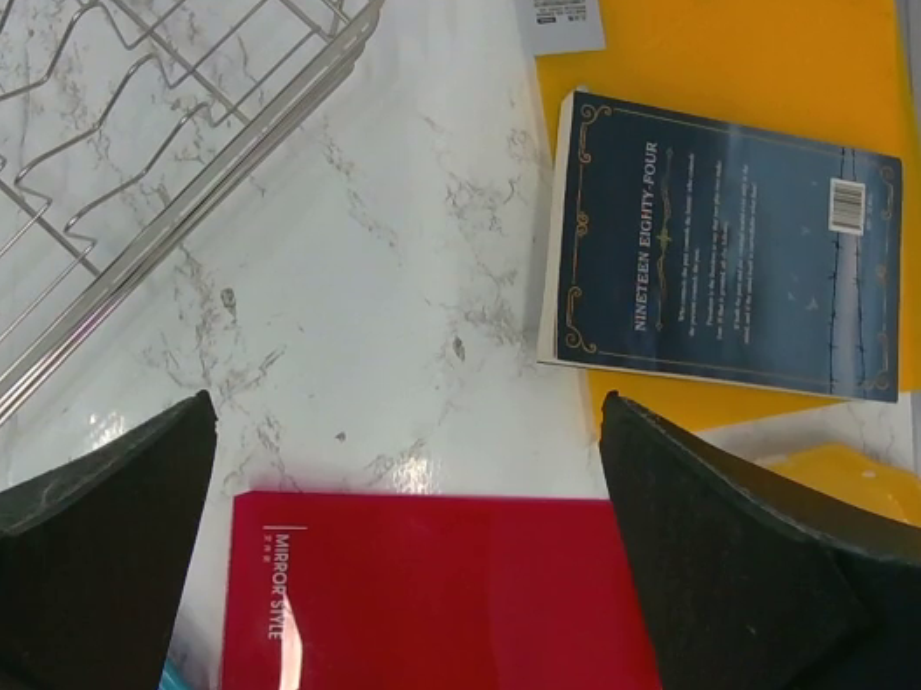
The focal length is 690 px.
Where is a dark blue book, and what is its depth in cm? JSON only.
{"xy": [724, 247], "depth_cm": 37.3}
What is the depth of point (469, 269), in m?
0.388
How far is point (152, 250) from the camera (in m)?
0.370
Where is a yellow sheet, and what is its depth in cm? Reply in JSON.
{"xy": [698, 2], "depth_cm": 40.4}
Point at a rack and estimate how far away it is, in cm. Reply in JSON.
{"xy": [86, 89], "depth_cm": 37.2}
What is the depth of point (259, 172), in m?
0.379
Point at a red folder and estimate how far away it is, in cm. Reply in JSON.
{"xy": [436, 614], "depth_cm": 36.3}
